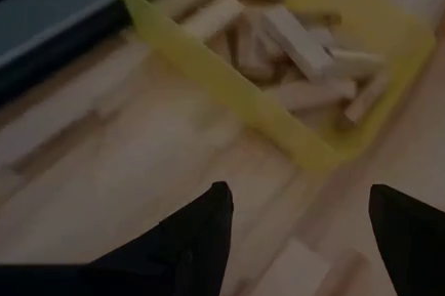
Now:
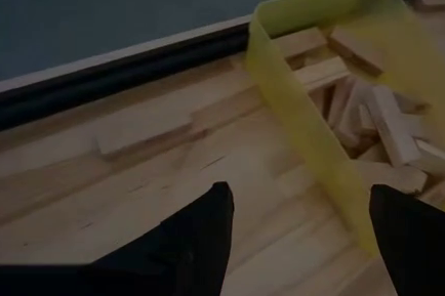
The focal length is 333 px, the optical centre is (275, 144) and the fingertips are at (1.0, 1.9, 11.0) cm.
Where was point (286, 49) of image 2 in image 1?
[171, 7]
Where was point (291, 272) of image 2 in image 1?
[245, 214]
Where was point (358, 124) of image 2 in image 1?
[265, 54]
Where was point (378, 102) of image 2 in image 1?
[278, 27]
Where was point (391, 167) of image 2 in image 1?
[309, 83]
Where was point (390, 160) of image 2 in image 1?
[306, 77]
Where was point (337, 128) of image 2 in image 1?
[249, 65]
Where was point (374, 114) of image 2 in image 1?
[278, 39]
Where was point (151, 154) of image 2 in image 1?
[64, 151]
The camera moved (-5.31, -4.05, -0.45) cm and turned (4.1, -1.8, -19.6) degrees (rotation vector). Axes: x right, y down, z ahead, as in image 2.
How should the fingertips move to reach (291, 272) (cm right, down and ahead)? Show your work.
In image 1: (245, 214)
Lens distortion: small
Corrected for the turn = (245, 214) rotated by (-4.1, 1.8, 19.6) degrees = (229, 226)
Shift in x = 229 - 291 = -62 px
Pixels from centre = 229 - 275 = -46 px
Depth = (focal length * move right - pixels from centre * move ahead) / shift = (333 * (-5.31) - (-46) * (-0.45)) / (-62) = (-1768.23 - 20.7) / (-62) = -1788.93 / (-62) = 28.9 cm
Right of the camera = (x - centre x) * depth / focal length = (291 - 275) * 28.9 / 333 = 1.4 cm
Down from the camera = (y - centre y) * depth / focal length = (272 - 144) * 28.9 / 333 = 11.1 cm
Offset = (right, down, depth) - fingertips = (1.4, 11.1, 28.9) - (1.0, 1.9, 11.0) = (0.4, 9.2, 17.9) cm
Would closing now pinch that exact spot? no
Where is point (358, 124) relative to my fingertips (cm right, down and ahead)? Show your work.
In image 1: (265, 54)
Lens distortion: small
Corrected for the turn = (265, 54) rotated by (-4.1, 1.8, 19.6) degrees = (302, 82)
Shift in x = 302 - 358 = -56 px
Pixels from centre = 302 - 275 = 27 px
Depth = (focal length * move right - pixels from centre * move ahead) / shift = (333 * (-5.31) - 27 * (-0.45)) / (-56) = (-1768.23 - (-12.15)) / (-56) = -1756.08 / (-56) = 31.4 cm
Right of the camera = (x - centre x) * depth / focal length = (358 - 275) * 31.4 / 333 = 7.8 cm
Down from the camera = (y - centre y) * depth / focal length = (124 - 144) * 31.4 / 333 = -1.9 cm
Offset = (right, down, depth) - fingertips = (7.8, -1.9, 31.4) - (1.0, 1.9, 11.0) = (6.8, -3.8, 20.4) cm
Would closing now pinch that exact spot? no
